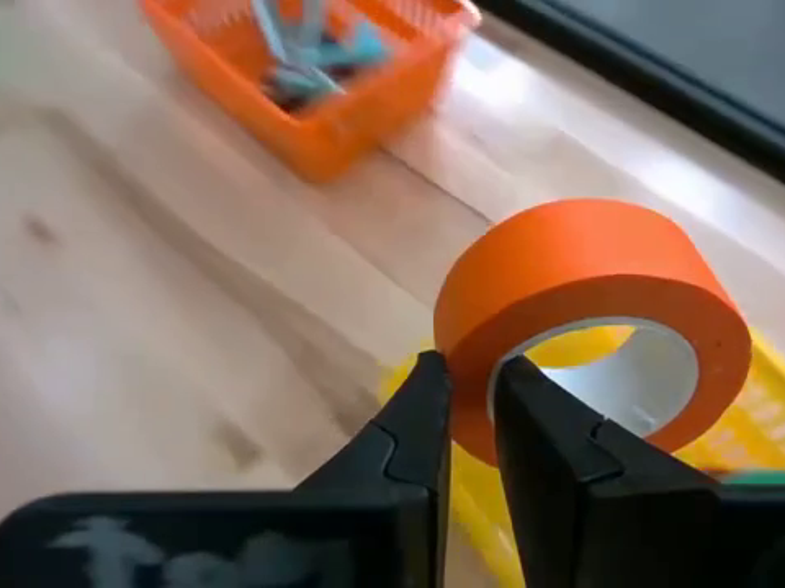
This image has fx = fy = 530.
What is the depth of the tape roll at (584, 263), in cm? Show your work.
Physical size ≈ 6.0 cm
Opposite edges: (435, 338), (740, 316)
Apparent size = √((740 - 435)² + (338 - 316)²) = 306 px
Depth = focal length · physical size / apparent size = 530 · 6.0 / 306 = 10.4 cm
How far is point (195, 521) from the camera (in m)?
0.034
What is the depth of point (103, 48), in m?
0.309
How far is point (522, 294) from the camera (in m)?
0.097
